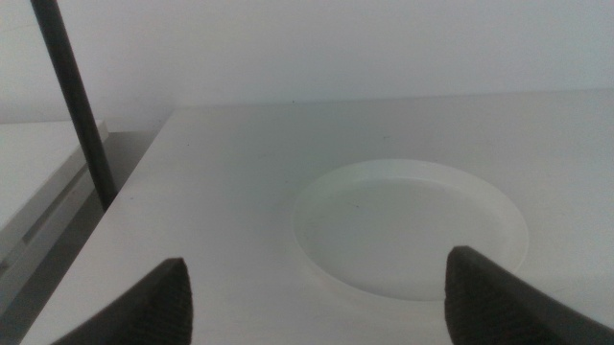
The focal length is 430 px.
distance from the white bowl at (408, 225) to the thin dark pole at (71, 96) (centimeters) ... 31.8
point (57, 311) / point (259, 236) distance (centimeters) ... 15.9
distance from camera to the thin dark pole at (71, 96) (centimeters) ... 38.7
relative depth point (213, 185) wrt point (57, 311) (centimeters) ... 14.7
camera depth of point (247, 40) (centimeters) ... 59.2
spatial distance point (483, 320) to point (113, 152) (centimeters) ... 68.7
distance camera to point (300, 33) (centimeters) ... 58.5
